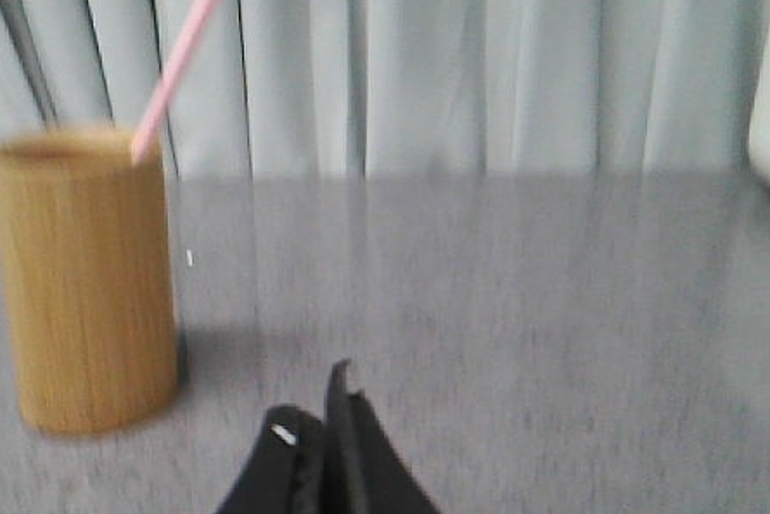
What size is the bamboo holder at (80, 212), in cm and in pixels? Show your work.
Real span ≈ 15.1 cm
Edges: (67, 128), (110, 428)
Span in the image = √((110 - 67)² + (428 - 128)²) = 303 px
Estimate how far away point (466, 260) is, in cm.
60.2
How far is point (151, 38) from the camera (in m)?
0.778
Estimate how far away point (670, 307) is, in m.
0.523
